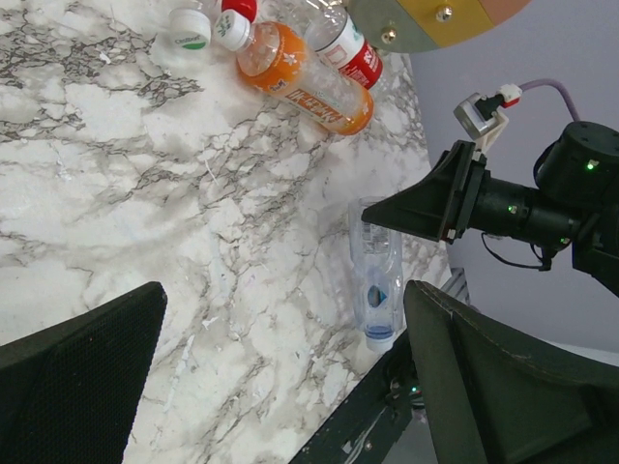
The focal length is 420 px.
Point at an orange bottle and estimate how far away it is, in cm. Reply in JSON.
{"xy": [280, 67], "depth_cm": 39.2}
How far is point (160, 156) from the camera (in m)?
0.340
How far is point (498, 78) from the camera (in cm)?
76.6
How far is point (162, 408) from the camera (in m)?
0.320
